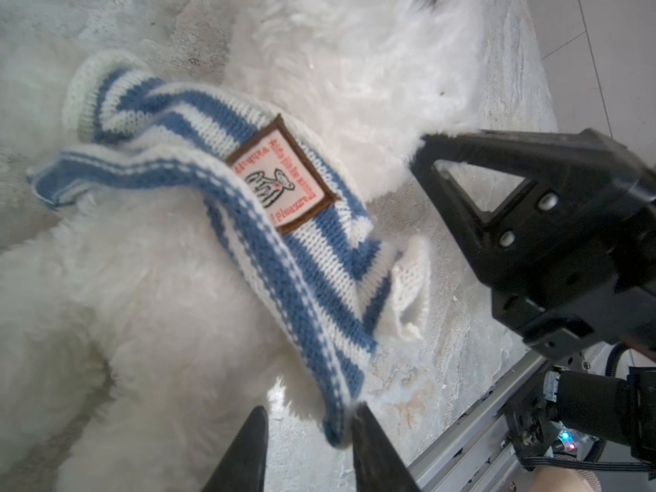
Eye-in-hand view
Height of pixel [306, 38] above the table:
0.10 meters
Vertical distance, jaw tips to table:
0.09 meters
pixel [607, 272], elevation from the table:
0.15 meters
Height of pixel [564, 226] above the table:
0.14 meters
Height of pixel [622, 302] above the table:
0.15 meters
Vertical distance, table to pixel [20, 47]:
0.00 meters
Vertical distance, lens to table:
0.18 meters
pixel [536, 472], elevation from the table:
0.02 meters
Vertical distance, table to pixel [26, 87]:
0.00 meters
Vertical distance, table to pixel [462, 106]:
0.12 meters
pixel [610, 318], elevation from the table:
0.14 meters
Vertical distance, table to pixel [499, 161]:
0.12 meters
